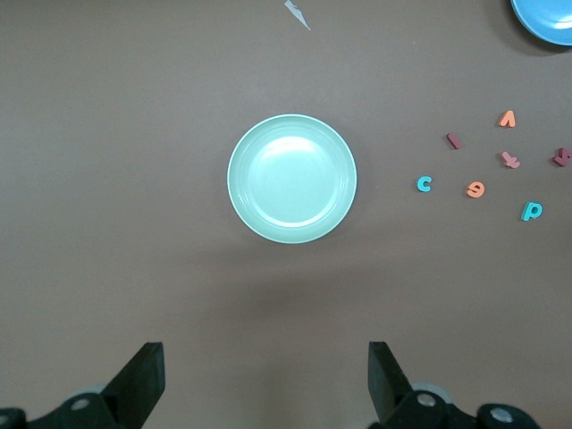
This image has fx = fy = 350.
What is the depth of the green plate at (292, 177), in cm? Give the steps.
True size ≈ 19.8 cm
Edges: (227, 179), (357, 179)
Apparent size = 357 − 227 = 130 px
Depth = focal length × true size / apparent size = 350 × 19.8 / 130 = 53.3 cm
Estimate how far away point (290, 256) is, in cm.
57.6
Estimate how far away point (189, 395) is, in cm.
61.8
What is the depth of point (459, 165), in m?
0.551
